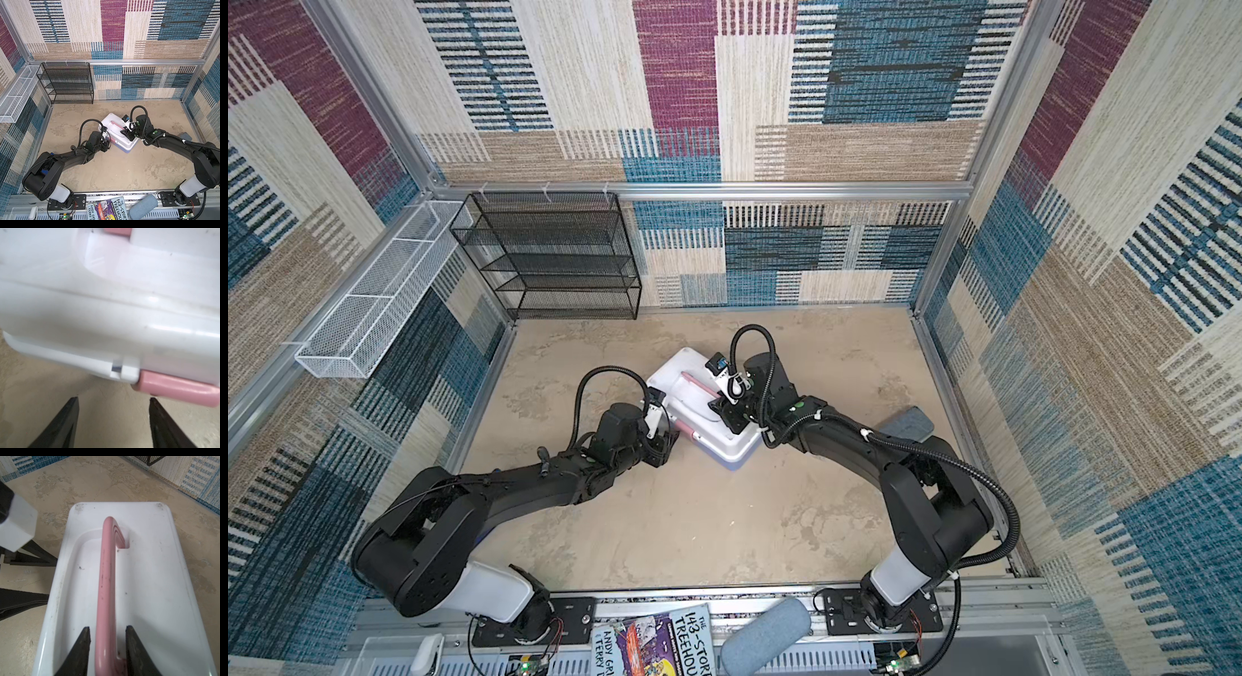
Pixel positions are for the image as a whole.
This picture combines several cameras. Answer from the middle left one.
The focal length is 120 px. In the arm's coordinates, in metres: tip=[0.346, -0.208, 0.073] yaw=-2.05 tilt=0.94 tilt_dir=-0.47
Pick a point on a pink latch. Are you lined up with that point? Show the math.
Pink latch: at (179, 390)
Where the gripper would land if it went straight down: (111, 404)
Offset right in the picture ≈ 0.042 m
Offset up in the picture ≈ 0.008 m
Picture right, in the arm's axes = (cos(yaw), sin(yaw)) = (cos(-2.05), sin(-2.05)) = (-0.461, -0.887)
Picture up, in the arm's axes = (-sin(yaw), cos(yaw)) = (0.887, -0.461)
Move = offset right * picture right + offset up * picture up = 0.042 * (-0.461, -0.887) + 0.008 * (0.887, -0.461) = (-0.012, -0.041) m
Target = tip + move = (0.346, -0.208) + (-0.012, -0.041) = (0.334, -0.249) m
Length of the move = sqrt((-0.012)^2 + (-0.041)^2) = 0.043 m
Lined up (within 0.02 m)? 0.043 >= 0.02, so no
